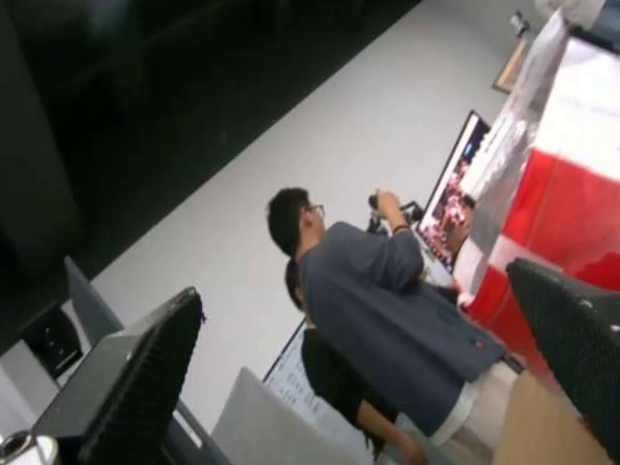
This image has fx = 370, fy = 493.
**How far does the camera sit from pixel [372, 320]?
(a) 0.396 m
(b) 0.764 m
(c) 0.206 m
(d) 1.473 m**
d

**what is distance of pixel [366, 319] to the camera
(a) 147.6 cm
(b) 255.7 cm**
a

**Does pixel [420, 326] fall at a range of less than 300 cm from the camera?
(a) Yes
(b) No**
a

